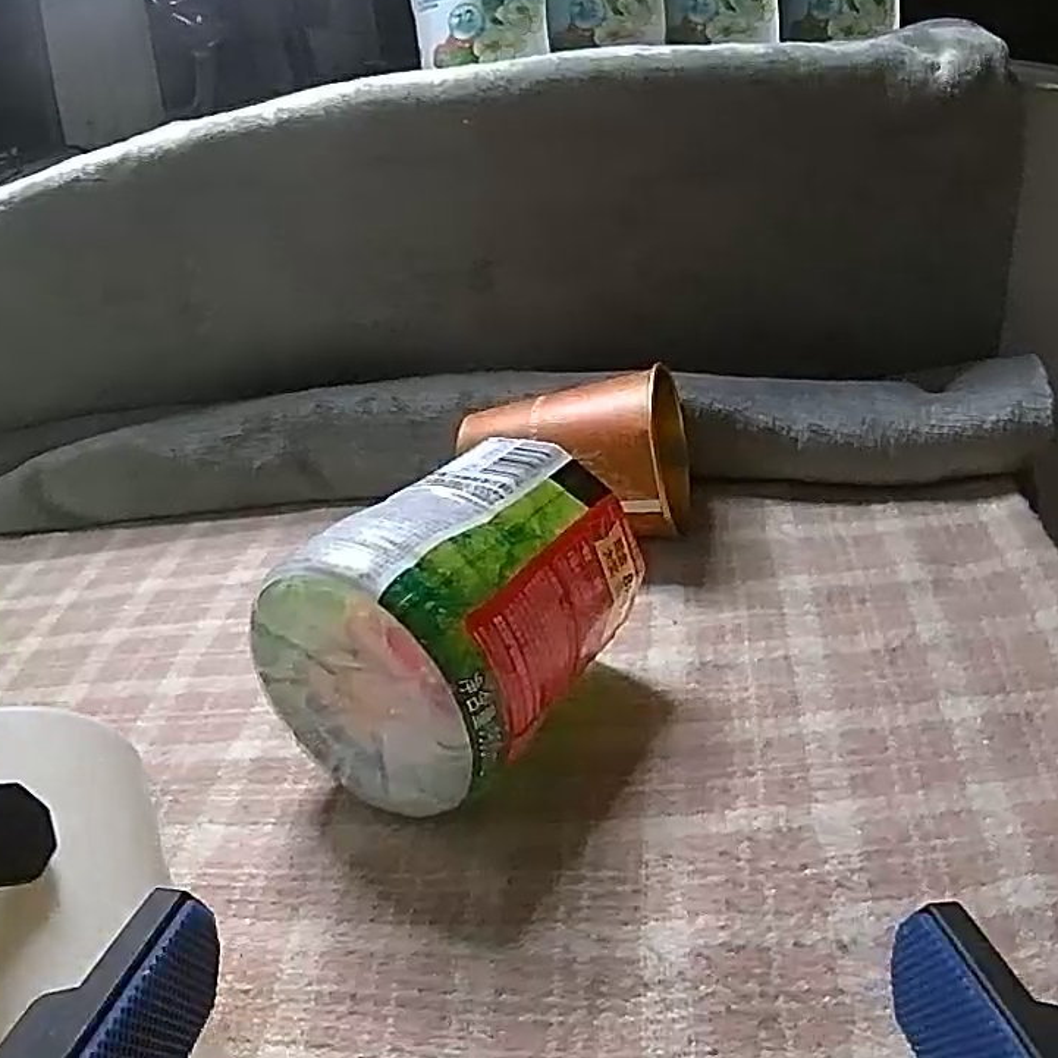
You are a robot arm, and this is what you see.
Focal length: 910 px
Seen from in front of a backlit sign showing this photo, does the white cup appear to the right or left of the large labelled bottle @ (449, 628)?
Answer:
left
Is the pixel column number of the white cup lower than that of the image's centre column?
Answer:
yes
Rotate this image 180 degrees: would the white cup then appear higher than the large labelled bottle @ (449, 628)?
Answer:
yes
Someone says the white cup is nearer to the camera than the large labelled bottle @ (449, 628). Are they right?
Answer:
yes
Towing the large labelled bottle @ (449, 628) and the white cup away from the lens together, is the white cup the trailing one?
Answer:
yes
